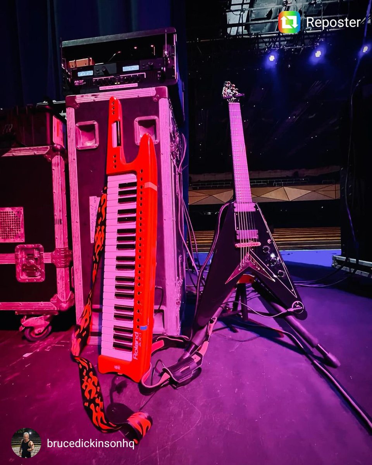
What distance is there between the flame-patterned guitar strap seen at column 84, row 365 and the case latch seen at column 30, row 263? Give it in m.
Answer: 0.55 m
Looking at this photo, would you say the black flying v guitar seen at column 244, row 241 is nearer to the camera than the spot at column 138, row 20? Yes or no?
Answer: Yes
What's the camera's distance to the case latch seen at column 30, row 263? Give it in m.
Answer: 1.25 m
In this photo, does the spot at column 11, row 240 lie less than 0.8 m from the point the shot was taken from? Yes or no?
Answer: No
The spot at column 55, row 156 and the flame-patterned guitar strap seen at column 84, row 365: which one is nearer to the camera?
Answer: The flame-patterned guitar strap seen at column 84, row 365
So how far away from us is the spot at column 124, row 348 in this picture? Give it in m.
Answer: 0.95 m
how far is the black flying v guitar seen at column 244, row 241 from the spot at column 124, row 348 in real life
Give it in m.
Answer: 0.60 m
